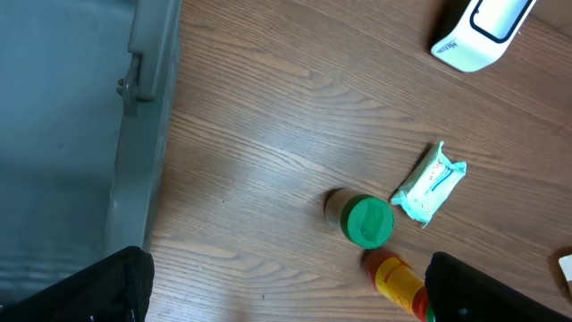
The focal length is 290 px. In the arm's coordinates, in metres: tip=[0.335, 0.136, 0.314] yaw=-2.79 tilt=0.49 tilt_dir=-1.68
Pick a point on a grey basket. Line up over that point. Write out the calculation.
Grey basket: at (62, 134)
Spot straight below the gripper: (233, 180)
Offset right in the picture ≈ -0.212 m
Offset up in the picture ≈ 0.059 m
Picture right, in the arm's axes = (cos(yaw), sin(yaw)) = (cos(-2.79), sin(-2.79)) = (-0.939, -0.344)
Picture up, in the arm's axes = (-sin(yaw), cos(yaw)) = (0.344, -0.939)
Move = offset right · picture right + offset up · picture up = -0.212 · (-0.939, -0.344) + 0.059 · (0.344, -0.939) = (0.219, 0.018) m
Goal = tip + move = (0.335, 0.136) + (0.219, 0.018) = (0.554, 0.154) m
Length of the move = √(0.219² + 0.018²) = 0.220 m
Lined up before moving (within 0.02 m)? 0.220 ≥ 0.02, so no
